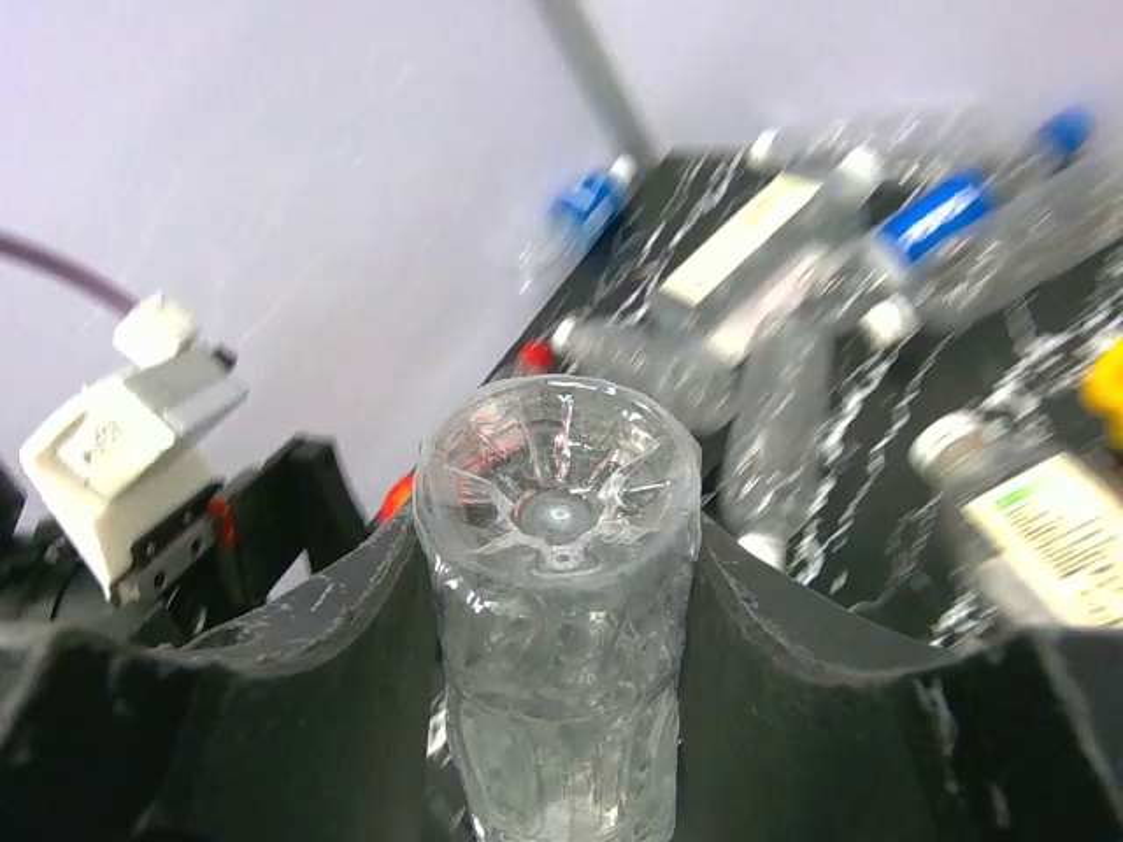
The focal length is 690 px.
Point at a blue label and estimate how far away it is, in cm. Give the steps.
Position in the image: (953, 206)
Edges: (891, 247), (984, 185)
Size in the image = sqrt((984 - 891)**2 + (247 - 185)**2) = 112 px
Physical size ~ 7.9 cm
Depth = focal length * physical size / size in the image = 690 * 7.9 / 112 = 48.7 cm
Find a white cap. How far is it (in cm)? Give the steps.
Position in the image: (890, 320)
Edges: (878, 303), (898, 343)
Size in the image = sqrt((898 - 878)**2 + (343 - 303)**2) = 45 px
Physical size ~ 3.2 cm
Depth = focal length * physical size / size in the image = 690 * 3.2 / 45 = 49.1 cm
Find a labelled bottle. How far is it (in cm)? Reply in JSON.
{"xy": [1036, 521], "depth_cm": 33.9}
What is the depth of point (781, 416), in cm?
49.2
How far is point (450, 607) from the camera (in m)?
0.116
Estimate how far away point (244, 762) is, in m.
0.055
